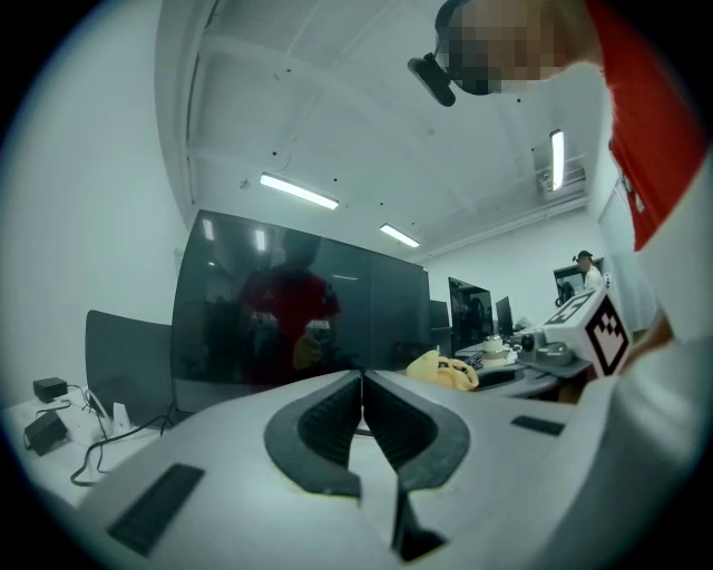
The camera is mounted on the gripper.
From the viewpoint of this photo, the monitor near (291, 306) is 1.0 feet away.
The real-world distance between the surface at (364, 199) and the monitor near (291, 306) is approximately 10.8 feet.
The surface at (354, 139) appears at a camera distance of 6.4 feet.
